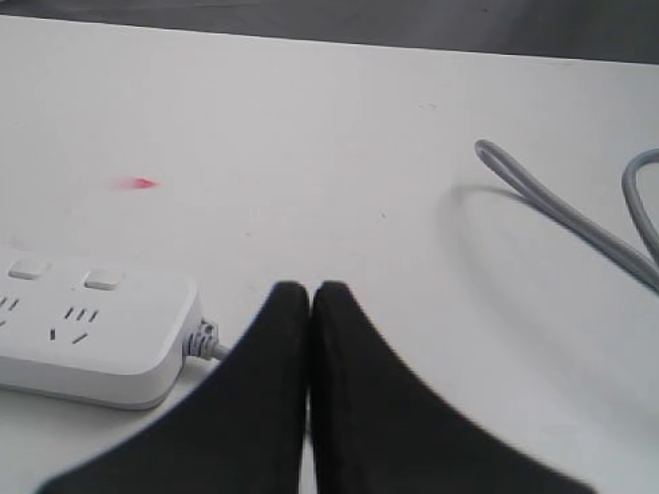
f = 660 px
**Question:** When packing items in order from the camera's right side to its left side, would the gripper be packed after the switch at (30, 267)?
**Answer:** no

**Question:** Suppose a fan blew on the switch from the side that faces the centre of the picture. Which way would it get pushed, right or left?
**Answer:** left

